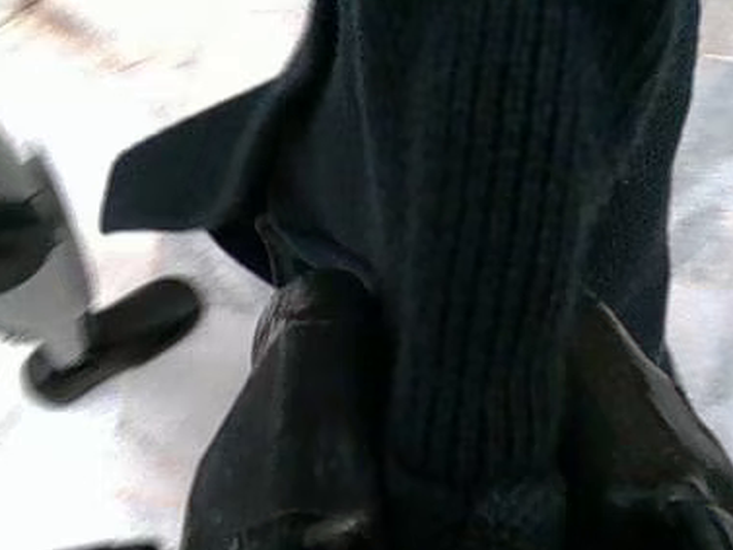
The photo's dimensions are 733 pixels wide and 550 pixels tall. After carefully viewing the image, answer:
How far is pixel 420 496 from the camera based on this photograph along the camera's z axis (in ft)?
0.20

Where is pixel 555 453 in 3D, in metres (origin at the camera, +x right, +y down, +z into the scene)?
(0.015, 0.014, 0.062)

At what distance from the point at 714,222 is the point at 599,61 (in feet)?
2.78

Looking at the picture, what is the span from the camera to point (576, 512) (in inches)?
2.35

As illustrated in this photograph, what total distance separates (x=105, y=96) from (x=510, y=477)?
0.91 meters

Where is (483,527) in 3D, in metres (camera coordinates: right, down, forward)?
(0.009, 0.019, 0.059)

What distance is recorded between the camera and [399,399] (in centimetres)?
6.2

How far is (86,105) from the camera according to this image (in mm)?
891

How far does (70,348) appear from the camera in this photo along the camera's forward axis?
2.332ft

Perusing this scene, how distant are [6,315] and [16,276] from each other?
0.167ft

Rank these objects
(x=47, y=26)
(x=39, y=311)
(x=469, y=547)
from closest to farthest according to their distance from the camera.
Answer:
(x=469, y=547) < (x=39, y=311) < (x=47, y=26)

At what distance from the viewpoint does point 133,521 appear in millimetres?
747

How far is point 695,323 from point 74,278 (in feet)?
1.94

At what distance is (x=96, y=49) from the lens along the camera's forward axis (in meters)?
0.92

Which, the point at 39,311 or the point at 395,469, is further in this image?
the point at 39,311

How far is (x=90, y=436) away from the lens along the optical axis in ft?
2.56

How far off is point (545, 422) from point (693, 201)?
85.4 centimetres

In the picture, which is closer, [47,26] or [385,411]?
[385,411]

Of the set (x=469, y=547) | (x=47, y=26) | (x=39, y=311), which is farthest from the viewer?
(x=47, y=26)

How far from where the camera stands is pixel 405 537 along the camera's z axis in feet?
0.20

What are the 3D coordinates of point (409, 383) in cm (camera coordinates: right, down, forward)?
(0.3, 0.9, 6.1)

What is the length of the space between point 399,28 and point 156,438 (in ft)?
2.50
